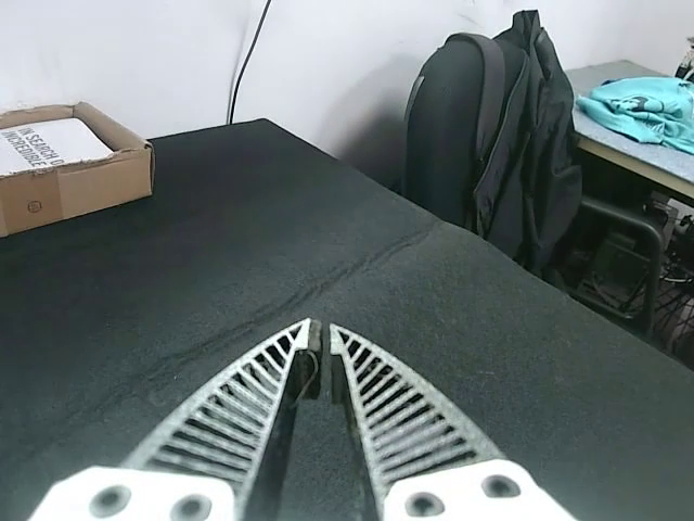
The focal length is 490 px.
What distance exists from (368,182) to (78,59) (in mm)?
323

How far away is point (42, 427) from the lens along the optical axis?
0.27m

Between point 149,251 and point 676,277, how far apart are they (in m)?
1.30

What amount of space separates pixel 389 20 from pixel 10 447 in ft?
2.55

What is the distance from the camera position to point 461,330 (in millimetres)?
402

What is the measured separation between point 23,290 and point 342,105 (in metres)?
0.60

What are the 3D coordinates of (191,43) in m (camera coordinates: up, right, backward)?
(0.253, -0.195, -0.573)

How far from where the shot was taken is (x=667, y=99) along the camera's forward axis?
106.9 centimetres

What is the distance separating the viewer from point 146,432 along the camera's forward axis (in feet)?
0.91

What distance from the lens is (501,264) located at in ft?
1.63

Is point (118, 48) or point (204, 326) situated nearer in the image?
point (204, 326)

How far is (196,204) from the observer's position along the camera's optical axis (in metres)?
0.47

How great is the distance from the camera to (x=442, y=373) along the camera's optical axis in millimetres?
360

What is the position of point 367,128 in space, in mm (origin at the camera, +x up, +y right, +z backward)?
(246, 15, -911)

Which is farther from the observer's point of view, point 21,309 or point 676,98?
point 676,98

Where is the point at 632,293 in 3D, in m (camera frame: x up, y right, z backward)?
(-0.070, 0.589, -1.056)

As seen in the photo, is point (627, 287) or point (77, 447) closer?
point (77, 447)

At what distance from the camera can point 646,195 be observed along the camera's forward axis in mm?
1039

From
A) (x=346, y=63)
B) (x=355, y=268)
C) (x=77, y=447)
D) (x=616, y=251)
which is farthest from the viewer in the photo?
(x=616, y=251)

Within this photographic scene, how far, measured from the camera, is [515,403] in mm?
352

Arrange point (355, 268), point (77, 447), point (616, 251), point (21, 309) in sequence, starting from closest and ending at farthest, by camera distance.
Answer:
point (77, 447)
point (21, 309)
point (355, 268)
point (616, 251)

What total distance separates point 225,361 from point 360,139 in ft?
2.17

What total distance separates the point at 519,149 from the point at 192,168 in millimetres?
620
